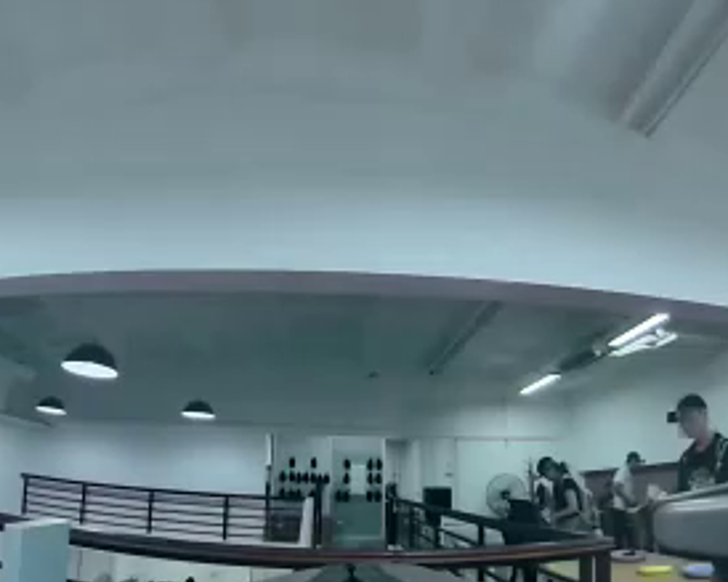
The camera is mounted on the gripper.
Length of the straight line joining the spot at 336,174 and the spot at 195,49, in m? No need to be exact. 1.36 metres
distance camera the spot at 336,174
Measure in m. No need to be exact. 1.99 metres
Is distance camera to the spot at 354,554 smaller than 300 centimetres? yes
